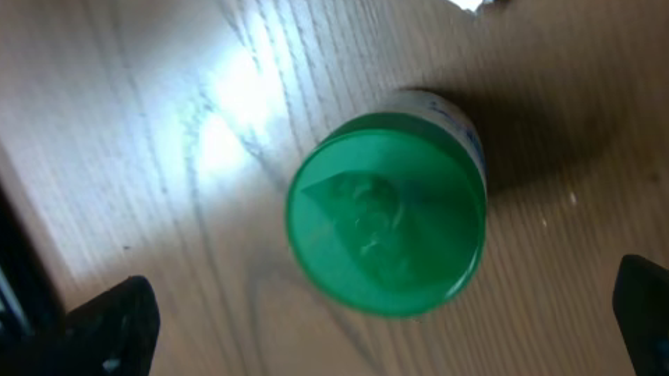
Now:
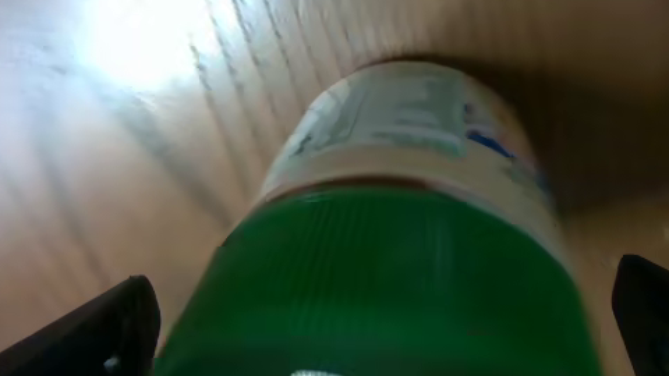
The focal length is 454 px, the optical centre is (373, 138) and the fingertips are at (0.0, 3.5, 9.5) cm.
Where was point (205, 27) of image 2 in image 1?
[293, 81]
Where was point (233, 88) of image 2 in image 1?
[305, 114]
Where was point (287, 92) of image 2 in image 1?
[336, 114]
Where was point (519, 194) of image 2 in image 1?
[454, 129]
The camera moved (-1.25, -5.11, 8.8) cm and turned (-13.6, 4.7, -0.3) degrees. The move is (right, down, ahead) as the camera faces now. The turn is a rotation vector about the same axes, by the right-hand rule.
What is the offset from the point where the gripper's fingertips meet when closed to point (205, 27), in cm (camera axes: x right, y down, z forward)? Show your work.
Same point in image 1: (293, 81)
Lens distortion: small
Without the rotation = (293, 81) rotated by (13.6, -4.7, 0.3) degrees = (248, -37)
Disparity in y = -37 - 27 = -64 px
Pixels from centre = -37 - 138 = -175 px
Depth = (focal length × move down - pixels from centre × move ahead) / disparity = (454 × (-5.11) - (-175) × 8.8) / (-64) = (-2319.94 - (-1540)) / (-64) = -779.94 / (-64) = 12.2 cm
Right of the camera = (x - centre x) × depth / focal length = (205 - 373) × 12.2 / 454 = -4.5 cm
Down from the camera = (y - centre y) × depth / focal length = (27 - 138) × 12.2 / 454 = -3.0 cm
Offset = (right, down, depth) - fingertips = (-4.5, -3.0, 12.2) - (0.0, 3.5, 9.5) = (-4.5, -6.5, 2.7) cm
Would closing now pinch that exact spot? no
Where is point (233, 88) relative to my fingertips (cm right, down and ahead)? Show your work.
Same point in image 1: (305, 114)
Lens distortion: small
Without the rotation = (305, 114) rotated by (13.6, -4.7, 0.3) degrees = (263, 1)
Disparity in y = 1 - 88 = -87 px
Pixels from centre = 1 - 138 = -137 px
Depth = (focal length × move down - pixels from centre × move ahead) / disparity = (454 × (-5.11) - (-137) × 8.8) / (-87) = (-2319.94 - (-1205.6)) / (-87) = -1114.34 / (-87) = 12.8 cm
Right of the camera = (x - centre x) × depth / focal length = (233 - 373) × 12.8 / 454 = -3.9 cm
Down from the camera = (y - centre y) × depth / focal length = (88 - 138) × 12.8 / 454 = -1.4 cm
Offset = (right, down, depth) - fingertips = (-3.9, -1.4, 12.8) - (0.0, 3.5, 9.5) = (-3.9, -4.9, 3.3) cm
Would closing now pinch that exact spot? no
